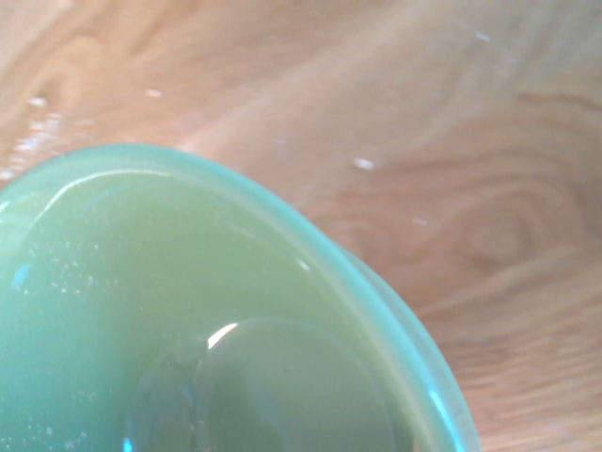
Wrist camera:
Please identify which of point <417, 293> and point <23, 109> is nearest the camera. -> Point <417, 293>
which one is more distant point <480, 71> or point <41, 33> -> Point <41, 33>
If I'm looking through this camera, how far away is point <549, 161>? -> Approx. 17.0 centimeters
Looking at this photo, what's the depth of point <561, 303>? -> Approx. 16.7 centimeters
